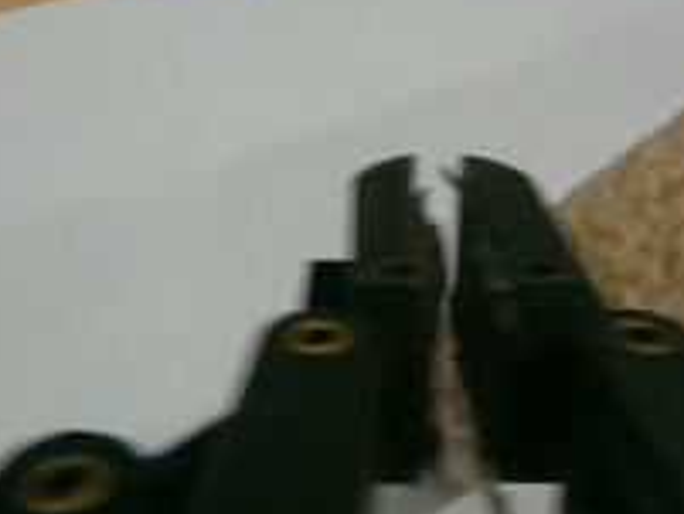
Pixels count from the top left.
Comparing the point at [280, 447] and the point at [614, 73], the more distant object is the point at [614, 73].
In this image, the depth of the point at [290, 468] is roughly 6.0 centimetres.
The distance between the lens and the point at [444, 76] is 32.6 centimetres.
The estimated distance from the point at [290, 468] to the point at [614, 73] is 32.6 centimetres.
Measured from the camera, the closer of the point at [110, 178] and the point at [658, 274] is the point at [658, 274].
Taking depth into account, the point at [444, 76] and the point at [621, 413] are 27.9 centimetres apart.
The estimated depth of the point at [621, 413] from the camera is 6.5 centimetres.
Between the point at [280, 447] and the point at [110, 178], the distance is 22.3 centimetres.
